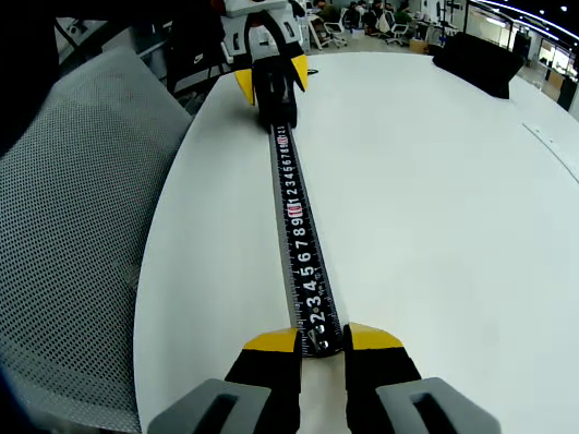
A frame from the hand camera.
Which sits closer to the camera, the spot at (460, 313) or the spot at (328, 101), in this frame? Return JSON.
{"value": "spot at (460, 313)"}
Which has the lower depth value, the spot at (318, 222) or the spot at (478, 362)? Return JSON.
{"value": "spot at (478, 362)"}
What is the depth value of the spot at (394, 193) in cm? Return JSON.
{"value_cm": 18.1}
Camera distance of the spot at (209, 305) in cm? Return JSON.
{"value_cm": 14.7}
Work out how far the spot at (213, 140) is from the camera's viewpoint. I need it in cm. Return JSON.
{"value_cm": 28.9}
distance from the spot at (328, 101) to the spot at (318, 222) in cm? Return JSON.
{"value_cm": 21.9}
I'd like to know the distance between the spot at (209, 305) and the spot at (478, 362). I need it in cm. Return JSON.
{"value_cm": 18.5}
